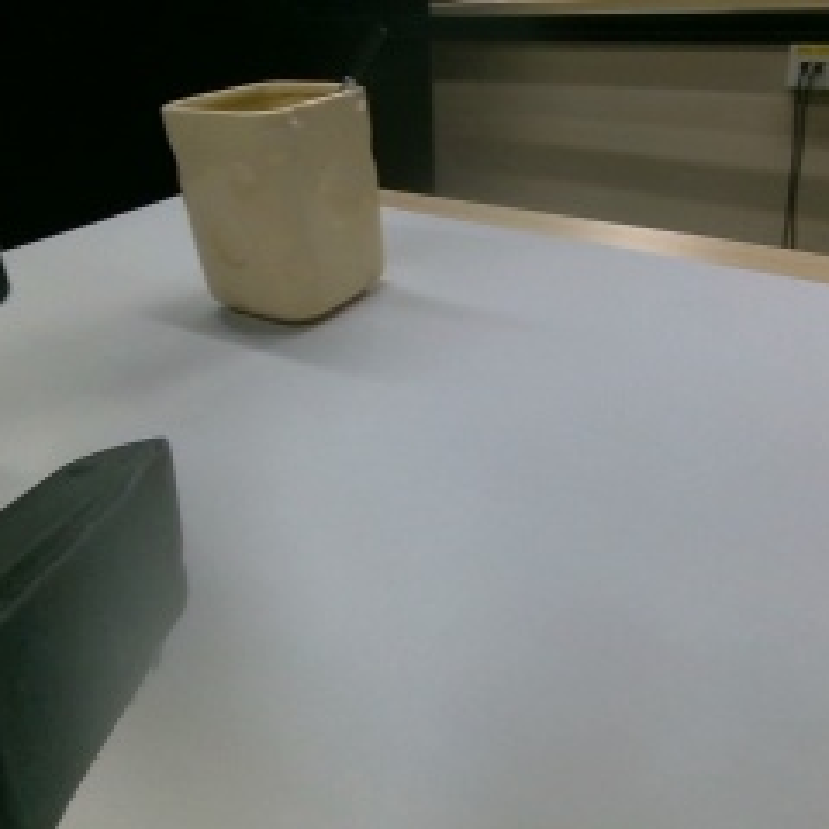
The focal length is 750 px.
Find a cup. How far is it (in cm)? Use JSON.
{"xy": [271, 139], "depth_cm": 34.1}
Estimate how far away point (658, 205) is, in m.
1.554
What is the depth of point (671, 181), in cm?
151.5
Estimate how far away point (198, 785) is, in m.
0.178
